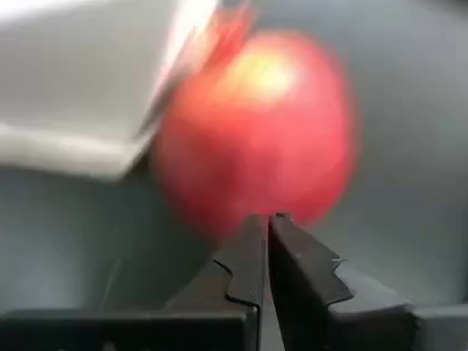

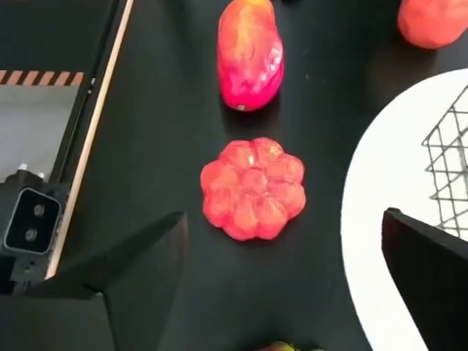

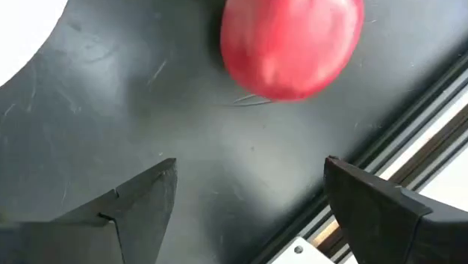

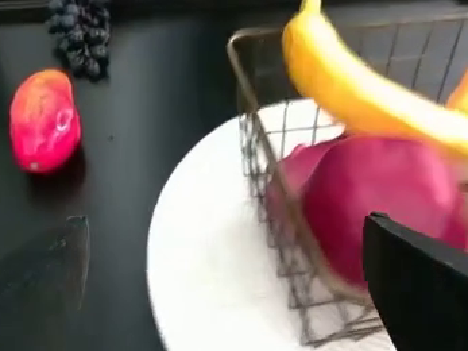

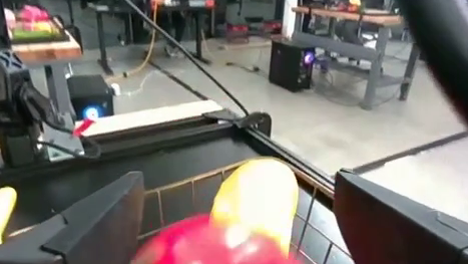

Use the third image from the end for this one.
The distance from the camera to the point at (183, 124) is 17.6cm.
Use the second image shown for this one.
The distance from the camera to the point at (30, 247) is 23.3cm.
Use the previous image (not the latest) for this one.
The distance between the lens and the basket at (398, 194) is 19.6cm.
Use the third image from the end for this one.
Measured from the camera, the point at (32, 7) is 14.0cm away.
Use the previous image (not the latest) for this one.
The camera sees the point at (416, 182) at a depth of 19.8cm.
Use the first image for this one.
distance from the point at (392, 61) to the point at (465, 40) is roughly 5.1cm
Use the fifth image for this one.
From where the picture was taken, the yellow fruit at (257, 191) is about 24.1cm away.
